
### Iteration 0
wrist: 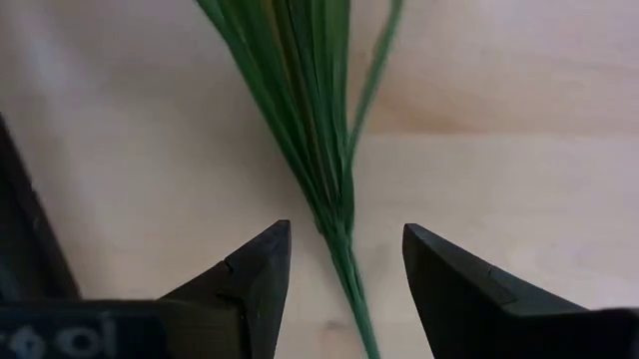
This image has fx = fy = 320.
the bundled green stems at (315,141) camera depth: 102 mm.
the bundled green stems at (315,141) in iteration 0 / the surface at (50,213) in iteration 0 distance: 102 mm.

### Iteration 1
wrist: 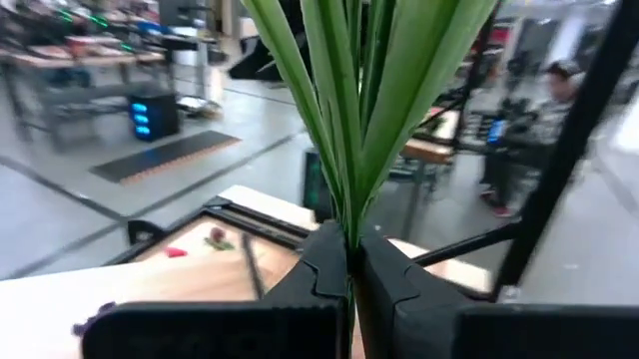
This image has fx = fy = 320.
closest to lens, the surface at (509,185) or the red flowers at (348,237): The red flowers at (348,237).
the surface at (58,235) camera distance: 2019 mm.
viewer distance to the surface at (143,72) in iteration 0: 94 mm.
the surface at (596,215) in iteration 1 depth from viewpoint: 3077 mm.
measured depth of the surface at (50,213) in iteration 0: 117 mm.
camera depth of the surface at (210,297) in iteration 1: 456 mm.
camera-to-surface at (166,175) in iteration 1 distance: 2841 mm.
